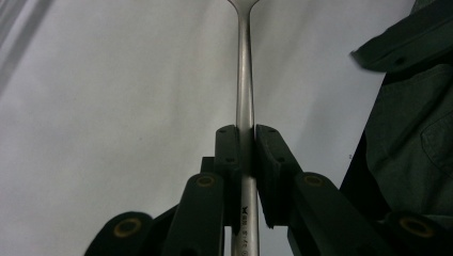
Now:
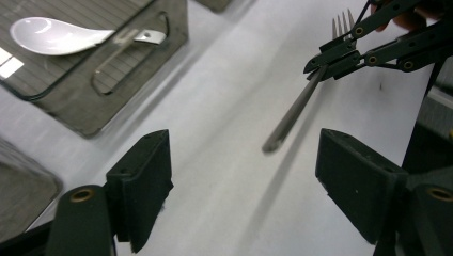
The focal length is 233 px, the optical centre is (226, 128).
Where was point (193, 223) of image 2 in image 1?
[126, 187]
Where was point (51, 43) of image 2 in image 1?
out of view
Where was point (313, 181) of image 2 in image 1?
[275, 113]
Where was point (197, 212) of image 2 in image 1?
[128, 174]
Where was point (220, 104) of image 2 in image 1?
[136, 17]
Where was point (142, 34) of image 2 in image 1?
out of view
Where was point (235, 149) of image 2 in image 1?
[168, 84]
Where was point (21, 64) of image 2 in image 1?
out of view
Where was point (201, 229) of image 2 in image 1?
[137, 193]
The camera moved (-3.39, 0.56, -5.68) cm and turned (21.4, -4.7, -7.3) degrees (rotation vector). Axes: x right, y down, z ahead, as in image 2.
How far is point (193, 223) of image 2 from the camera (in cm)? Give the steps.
Same point in image 1: (126, 187)
Lens distortion: small
Without the rotation = (126, 187) rotated by (-21.4, 4.7, 7.3) degrees = (119, 275)
Parallax in x = 119 - 193 = -74 px
Pixels from centre = 119 - 226 = -107 px
Depth = (focal length · move right - pixels from centre · move ahead) / parallax = (233 · (-3.39) - (-107) · (-5.68)) / (-74) = (-789.87 - 607.76) / (-74) = -1397.63 / (-74) = 18.9 cm
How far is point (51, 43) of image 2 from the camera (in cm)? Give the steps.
Same point in image 1: out of view, so can't triangulate
Depth ≈ 21.6 cm
